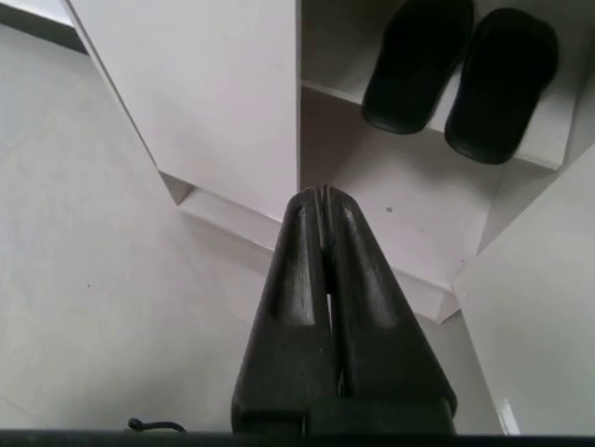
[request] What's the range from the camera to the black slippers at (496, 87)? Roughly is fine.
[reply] 43 centimeters
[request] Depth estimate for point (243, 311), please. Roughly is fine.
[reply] 77 centimeters
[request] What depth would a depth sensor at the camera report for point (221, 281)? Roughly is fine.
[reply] 78 centimeters
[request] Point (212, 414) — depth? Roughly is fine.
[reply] 70 centimeters
